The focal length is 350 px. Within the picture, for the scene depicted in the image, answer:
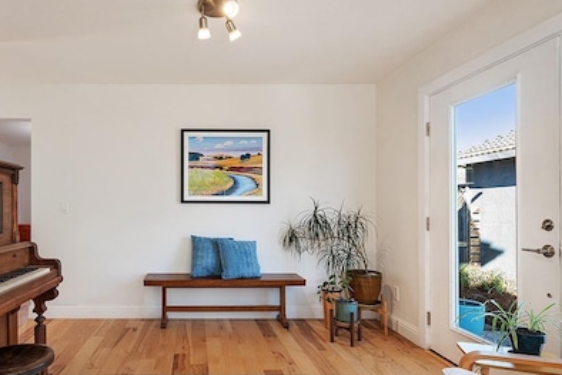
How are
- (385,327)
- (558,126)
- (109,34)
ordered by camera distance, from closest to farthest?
(558,126) → (109,34) → (385,327)

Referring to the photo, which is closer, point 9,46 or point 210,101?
point 9,46

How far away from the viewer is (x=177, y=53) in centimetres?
291

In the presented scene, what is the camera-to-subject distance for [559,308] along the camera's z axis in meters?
2.07

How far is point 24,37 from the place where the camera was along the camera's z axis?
247 centimetres

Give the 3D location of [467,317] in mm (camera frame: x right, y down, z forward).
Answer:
(1291, 946, 2710)

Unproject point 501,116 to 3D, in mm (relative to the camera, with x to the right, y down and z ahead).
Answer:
(1332, -423, 2520)

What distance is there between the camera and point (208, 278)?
10.7ft

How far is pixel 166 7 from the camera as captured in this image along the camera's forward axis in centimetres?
225

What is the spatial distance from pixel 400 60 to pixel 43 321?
349cm

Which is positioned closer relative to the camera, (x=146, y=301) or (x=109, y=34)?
(x=109, y=34)

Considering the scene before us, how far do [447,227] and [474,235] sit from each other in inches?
9.0

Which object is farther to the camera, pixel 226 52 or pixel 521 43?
pixel 226 52

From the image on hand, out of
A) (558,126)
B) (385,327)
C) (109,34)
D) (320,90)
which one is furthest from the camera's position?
(320,90)

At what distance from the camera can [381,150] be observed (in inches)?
152

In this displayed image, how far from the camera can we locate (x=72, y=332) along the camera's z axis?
2845mm

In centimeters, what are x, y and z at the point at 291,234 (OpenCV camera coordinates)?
(7, 51, 371)

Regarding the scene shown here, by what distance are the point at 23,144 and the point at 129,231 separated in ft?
13.6

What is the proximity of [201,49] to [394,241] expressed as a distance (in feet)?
8.07

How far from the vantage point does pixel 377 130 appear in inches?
156

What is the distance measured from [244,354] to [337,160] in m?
2.18

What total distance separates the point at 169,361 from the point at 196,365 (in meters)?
0.22

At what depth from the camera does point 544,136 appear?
87.1 inches
